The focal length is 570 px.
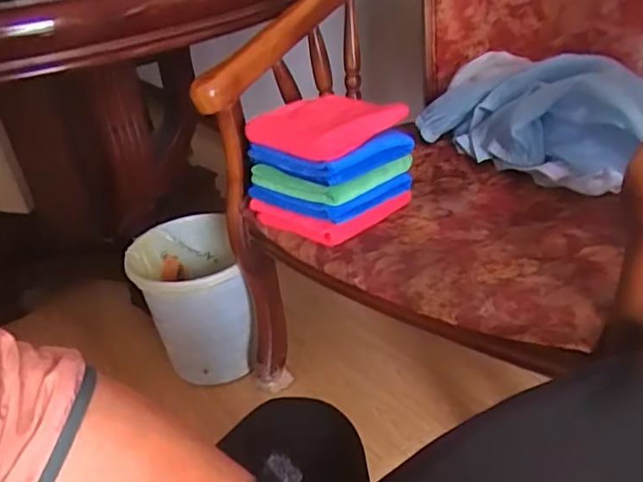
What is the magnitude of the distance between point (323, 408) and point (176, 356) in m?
0.724

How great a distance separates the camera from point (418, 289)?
0.660 metres

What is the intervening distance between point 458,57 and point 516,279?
47.2cm

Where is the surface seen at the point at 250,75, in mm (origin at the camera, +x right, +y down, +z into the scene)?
(-106, -245, 849)

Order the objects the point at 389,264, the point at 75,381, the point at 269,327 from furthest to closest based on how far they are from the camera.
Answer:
1. the point at 269,327
2. the point at 389,264
3. the point at 75,381

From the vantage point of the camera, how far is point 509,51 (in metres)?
0.928

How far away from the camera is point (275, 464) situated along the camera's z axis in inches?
12.23

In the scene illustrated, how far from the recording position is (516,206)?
79.5 cm

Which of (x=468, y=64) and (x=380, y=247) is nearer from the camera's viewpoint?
(x=380, y=247)

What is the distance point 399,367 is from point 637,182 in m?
0.809

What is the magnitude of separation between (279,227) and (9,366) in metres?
0.529

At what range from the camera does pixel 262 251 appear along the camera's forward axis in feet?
3.109

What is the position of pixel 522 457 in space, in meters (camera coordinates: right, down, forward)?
(0.142, 0.153, 0.404)

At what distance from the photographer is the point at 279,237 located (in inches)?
32.07

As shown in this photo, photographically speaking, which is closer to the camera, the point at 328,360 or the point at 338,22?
the point at 338,22

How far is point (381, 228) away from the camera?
0.784 meters

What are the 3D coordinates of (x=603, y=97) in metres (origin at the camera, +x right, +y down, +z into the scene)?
(0.362, -0.184, 0.733)

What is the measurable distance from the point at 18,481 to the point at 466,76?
33.74 inches

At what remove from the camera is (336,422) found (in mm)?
494

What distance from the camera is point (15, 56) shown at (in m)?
0.769

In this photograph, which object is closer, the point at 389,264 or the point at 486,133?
the point at 389,264

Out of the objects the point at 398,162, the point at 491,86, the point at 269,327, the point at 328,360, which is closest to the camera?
the point at 398,162

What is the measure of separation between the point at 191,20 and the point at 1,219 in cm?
97.9
